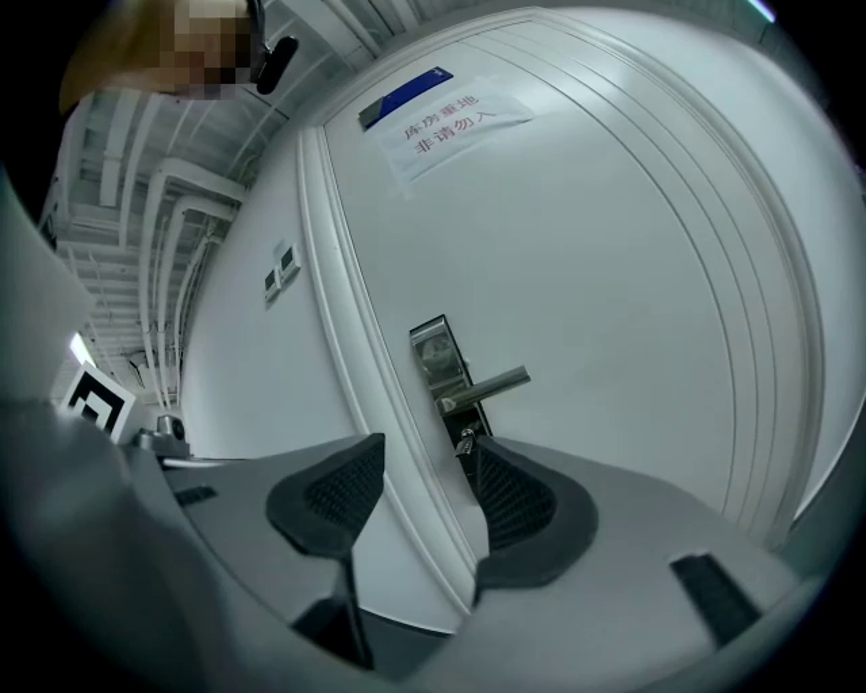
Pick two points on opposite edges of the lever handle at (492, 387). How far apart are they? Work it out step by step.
Actual span ≈ 12.6 cm
Edges: (437, 409), (528, 373)
Span in pixels = √((528 - 437)² + (409 - 373)²) = 98 px
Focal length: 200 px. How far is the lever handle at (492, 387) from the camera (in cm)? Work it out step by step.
Distance = focal length · actual span / span in pixels = 200 · 12.6 / 98 = 25.7 cm
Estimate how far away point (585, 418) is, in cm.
25.0
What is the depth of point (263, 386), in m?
0.575
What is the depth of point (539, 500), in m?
0.050
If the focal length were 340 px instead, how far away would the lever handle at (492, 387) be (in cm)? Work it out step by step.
Distance = focal length · actual span / span in pixels = 340 · 12.6 / 98 = 43.7 cm
